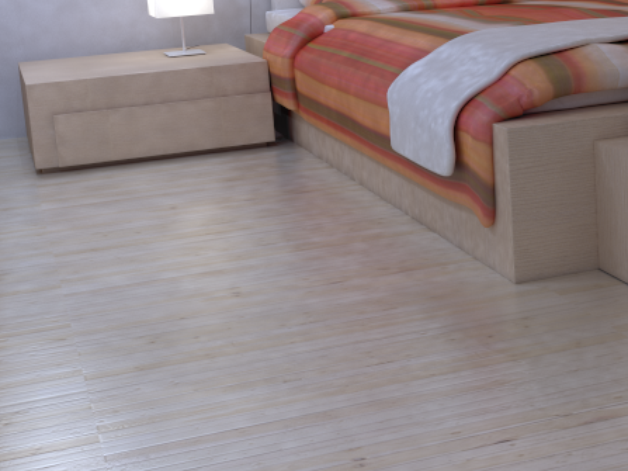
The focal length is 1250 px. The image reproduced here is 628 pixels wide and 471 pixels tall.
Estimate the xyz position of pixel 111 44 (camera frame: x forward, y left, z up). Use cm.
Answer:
(546, 86, 82)

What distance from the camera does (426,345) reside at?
248cm

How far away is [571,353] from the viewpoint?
235cm

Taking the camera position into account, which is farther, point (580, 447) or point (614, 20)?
point (614, 20)

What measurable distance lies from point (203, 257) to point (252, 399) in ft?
3.36

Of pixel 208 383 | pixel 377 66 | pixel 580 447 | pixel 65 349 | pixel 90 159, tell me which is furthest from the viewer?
pixel 90 159

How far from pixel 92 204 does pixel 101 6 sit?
1.66 m

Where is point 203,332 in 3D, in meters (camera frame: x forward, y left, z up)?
(2.69, 0.23, -0.20)

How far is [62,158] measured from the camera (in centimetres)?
457

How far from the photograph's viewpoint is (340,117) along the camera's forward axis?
396cm

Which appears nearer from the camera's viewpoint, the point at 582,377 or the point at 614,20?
the point at 582,377

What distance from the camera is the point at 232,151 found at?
474 cm

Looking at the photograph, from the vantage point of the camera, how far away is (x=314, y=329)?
2638 mm

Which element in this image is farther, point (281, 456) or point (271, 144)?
point (271, 144)

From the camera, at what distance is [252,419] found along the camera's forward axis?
221 cm

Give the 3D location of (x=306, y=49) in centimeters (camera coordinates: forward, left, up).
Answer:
(438, 3, 65)

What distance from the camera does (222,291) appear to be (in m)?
2.97

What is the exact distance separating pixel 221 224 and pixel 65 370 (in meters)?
1.13

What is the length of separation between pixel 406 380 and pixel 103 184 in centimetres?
223

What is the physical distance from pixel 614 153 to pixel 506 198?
0.27 metres

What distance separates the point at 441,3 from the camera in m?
4.60

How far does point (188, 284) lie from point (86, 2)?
8.78ft

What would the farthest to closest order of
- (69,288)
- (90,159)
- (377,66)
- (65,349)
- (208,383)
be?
(90,159)
(377,66)
(69,288)
(65,349)
(208,383)
